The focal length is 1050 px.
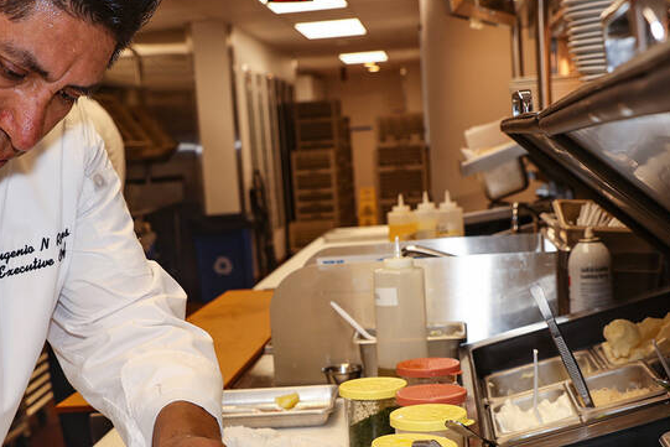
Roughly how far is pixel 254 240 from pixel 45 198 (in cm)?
1014

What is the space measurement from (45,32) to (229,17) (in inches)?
400

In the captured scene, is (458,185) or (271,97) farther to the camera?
(271,97)

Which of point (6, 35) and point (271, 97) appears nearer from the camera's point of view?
point (6, 35)

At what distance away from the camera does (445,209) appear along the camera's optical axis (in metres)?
4.78

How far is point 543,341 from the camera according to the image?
2.45 metres

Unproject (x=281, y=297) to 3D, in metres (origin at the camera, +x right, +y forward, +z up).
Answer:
(-0.14, 2.65, -0.19)

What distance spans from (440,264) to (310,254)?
7.90ft

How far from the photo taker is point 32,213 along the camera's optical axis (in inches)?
67.6

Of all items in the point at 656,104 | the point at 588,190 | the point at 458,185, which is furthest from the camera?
the point at 458,185

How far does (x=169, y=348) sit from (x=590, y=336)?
1.15 meters

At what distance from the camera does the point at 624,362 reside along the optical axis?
85.2 inches

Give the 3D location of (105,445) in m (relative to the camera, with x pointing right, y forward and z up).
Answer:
(-0.47, 2.08, -0.45)

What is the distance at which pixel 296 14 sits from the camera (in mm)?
11454

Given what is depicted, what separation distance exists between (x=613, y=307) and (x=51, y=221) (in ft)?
4.48

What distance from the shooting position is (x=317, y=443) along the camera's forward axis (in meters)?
1.85

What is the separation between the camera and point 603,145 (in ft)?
4.74

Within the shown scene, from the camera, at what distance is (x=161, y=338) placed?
1.80m

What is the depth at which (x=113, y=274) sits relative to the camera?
187 cm

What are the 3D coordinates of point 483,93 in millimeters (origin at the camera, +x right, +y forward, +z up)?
(1018, 7371, 883)

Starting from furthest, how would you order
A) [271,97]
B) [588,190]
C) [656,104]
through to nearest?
[271,97] → [588,190] → [656,104]

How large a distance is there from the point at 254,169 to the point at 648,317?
10164 mm

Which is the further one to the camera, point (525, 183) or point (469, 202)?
point (469, 202)
